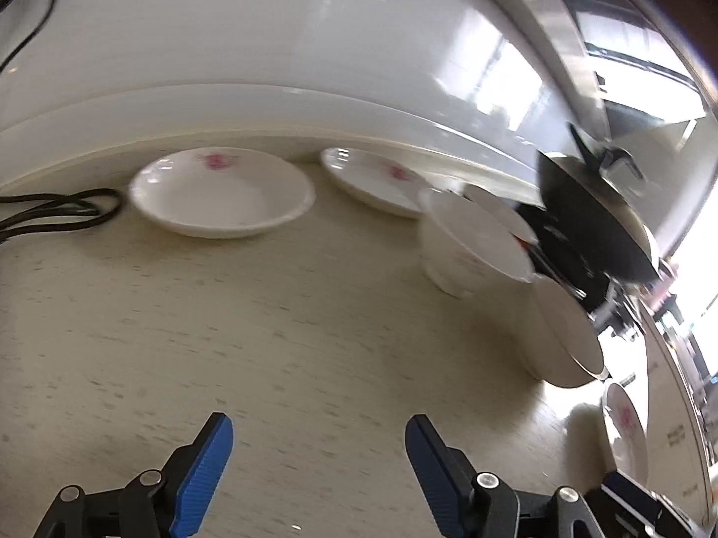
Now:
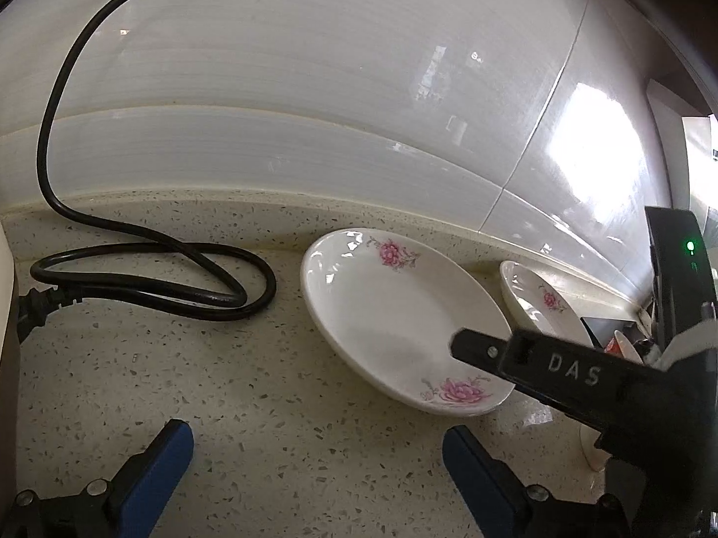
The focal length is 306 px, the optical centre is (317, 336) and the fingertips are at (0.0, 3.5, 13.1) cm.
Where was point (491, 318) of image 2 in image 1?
[296, 187]
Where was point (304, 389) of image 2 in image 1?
[133, 247]
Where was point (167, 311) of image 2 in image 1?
[53, 232]
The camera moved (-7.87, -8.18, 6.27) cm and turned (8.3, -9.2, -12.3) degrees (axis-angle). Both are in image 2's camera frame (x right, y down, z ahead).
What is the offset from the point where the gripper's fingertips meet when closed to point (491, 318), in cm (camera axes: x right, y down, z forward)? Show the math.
Match in image 1: (296, 187)
Lens distortion: too large to triangulate
Depth ≈ 19.4 cm
Right of the camera ≈ 12.5 cm
Down from the camera ≈ -1.3 cm
Offset = (right, down, depth) - fingertips = (12.5, -1.3, 19.4) - (0.0, 3.5, 13.1) = (12.5, -4.8, 6.3) cm
If I closed now, would that point be between the fingertips? no
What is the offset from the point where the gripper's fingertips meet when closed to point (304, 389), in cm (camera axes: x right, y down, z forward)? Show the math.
Match in image 1: (133, 247)
Lens distortion: too large to triangulate
Depth ≈ 14.2 cm
Right of the camera = (x - centre x) · depth / focal length = (304 - 317) · 14.2 / 306 = -0.6 cm
Down from the camera = (y - centre y) · depth / focal length = (389 - 336) · 14.2 / 306 = 2.5 cm
Offset = (right, down, depth) - fingertips = (-0.6, 2.5, 14.2) - (0.0, 3.5, 13.1) = (-0.6, -1.0, 1.1) cm
If I closed now, would that point be between the fingertips? maybe
